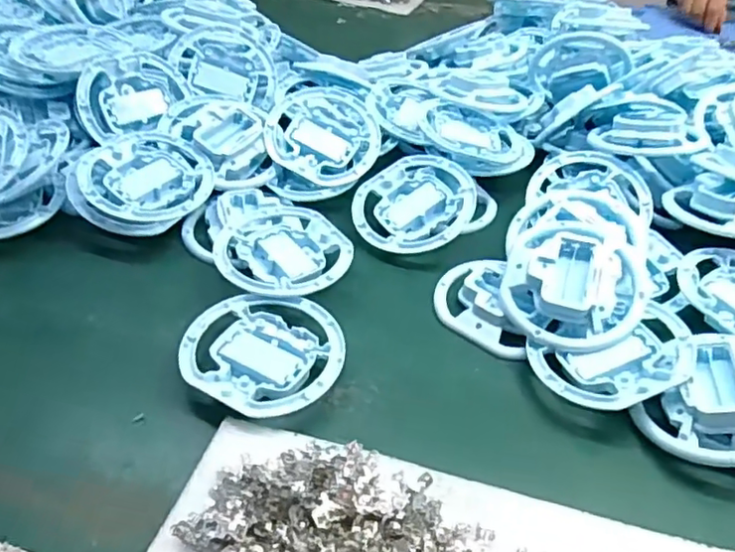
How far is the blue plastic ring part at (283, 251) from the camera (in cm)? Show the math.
Edge pixels: (212, 251), (353, 251)
Real size ≈ 11.1 cm
Size in the image = 353 − 212 = 141 px
Focal length ≈ 610 px
Depth = focal length × real size / size in the image = 610 × 11.1 / 141 = 48.0 cm
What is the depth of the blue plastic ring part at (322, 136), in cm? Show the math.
Edge pixels: (264, 136), (381, 136)
Real size ≈ 11.1 cm
Size in the image = 381 − 264 = 117 px
Depth = focal length × real size / size in the image = 610 × 11.1 / 117 = 57.9 cm
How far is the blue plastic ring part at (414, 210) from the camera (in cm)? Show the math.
Edge pixels: (351, 204), (476, 204)
Real size ≈ 10.9 cm
Size in the image = 476 − 351 = 125 px
Depth = focal length × real size / size in the image = 610 × 10.9 / 125 = 53.2 cm
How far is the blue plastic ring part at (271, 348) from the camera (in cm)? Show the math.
Edge pixels: (177, 356), (346, 356)
Real size ≈ 11.3 cm
Size in the image = 346 − 177 = 169 px
Depth = focal length × real size / size in the image = 610 × 11.3 / 169 = 40.8 cm
